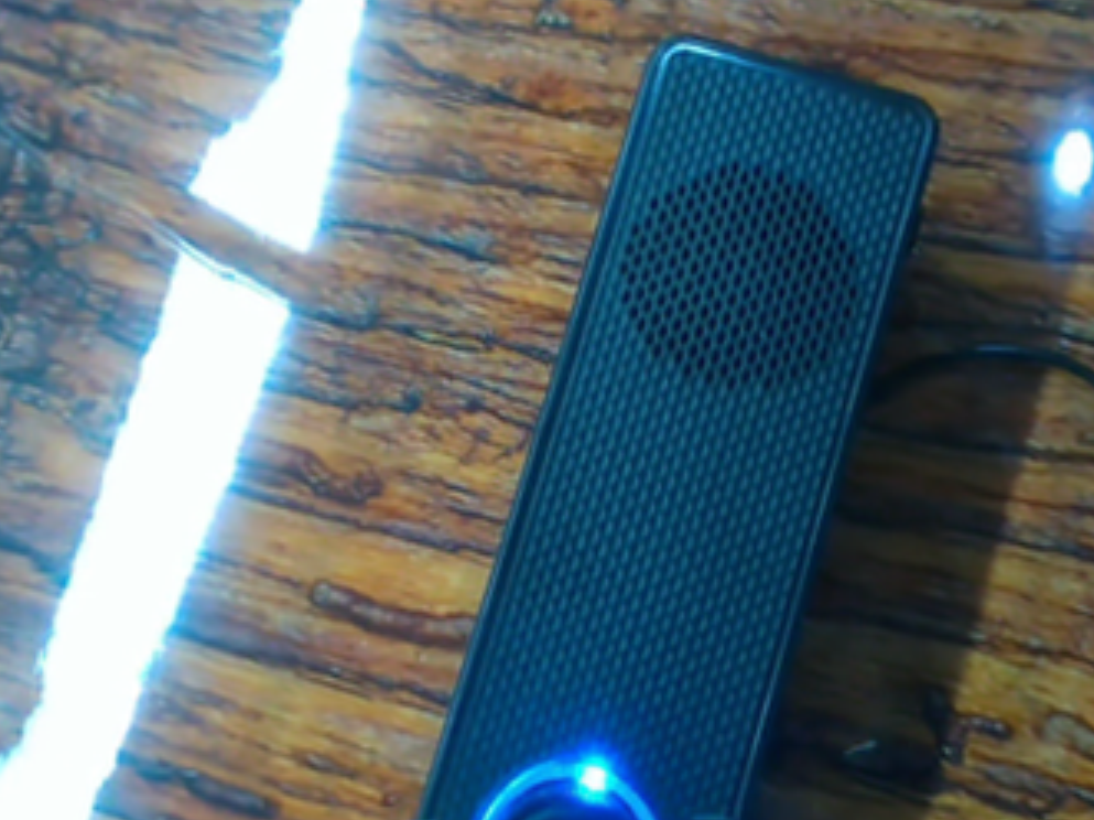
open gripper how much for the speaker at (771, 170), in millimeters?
56
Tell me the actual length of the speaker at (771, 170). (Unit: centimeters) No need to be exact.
14
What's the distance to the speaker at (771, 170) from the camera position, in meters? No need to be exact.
0.28
